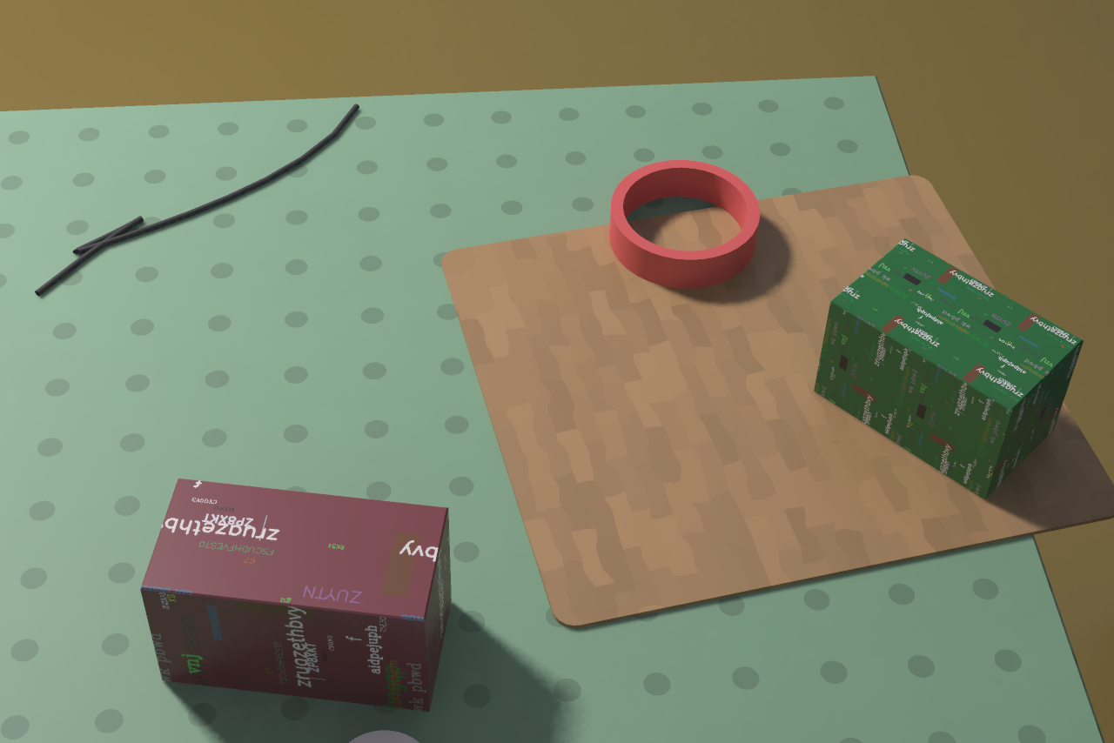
The camera depth at the box at pixel 945,366 is 0.959 metres.
From where the picture was taken, pixel 574,164 is about 1.180 metres away.
Pixel 1075,385 is at a depth of 1.997 metres.
The depth of pixel 716,556 is 0.963 metres.
Of pixel 378,519 and pixel 1066,215, the lower depth value goes to pixel 378,519.
